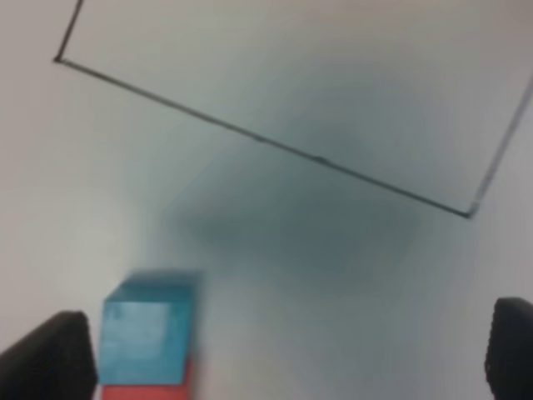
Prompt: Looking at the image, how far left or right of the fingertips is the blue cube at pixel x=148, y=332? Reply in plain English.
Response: The TCP must translate sideways to align with the blue cube at pixel x=148, y=332, by 58 millimetres left.

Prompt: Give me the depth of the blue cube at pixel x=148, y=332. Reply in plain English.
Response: Looking through the camera, the blue cube at pixel x=148, y=332 is about 235 millimetres away.

